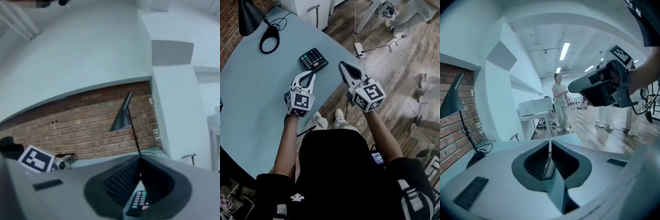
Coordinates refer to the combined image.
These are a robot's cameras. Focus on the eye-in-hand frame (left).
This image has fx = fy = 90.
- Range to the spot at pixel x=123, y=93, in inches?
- I'd say 33.2in.
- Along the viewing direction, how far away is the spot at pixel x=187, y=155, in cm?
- Roughly 45.2cm.
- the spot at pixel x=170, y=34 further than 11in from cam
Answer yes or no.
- yes
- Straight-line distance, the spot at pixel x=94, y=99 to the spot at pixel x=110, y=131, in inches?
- Estimated: 17.5in.
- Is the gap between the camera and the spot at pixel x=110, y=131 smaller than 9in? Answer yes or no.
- no
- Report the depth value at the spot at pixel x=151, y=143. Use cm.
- Looks like 72.9cm.
